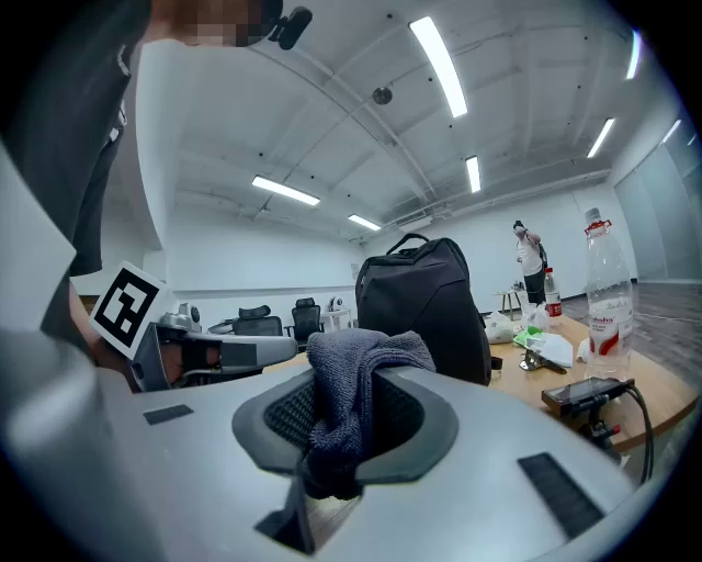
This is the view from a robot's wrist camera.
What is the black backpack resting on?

The black backpack is on the wooden table.

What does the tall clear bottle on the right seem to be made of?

Clear plastic

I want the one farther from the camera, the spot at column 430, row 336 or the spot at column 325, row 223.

The spot at column 325, row 223

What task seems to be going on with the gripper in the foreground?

Picking up or holding a towel

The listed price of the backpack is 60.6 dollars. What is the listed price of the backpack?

60.6 dollars

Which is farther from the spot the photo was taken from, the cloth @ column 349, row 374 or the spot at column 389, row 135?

The spot at column 389, row 135

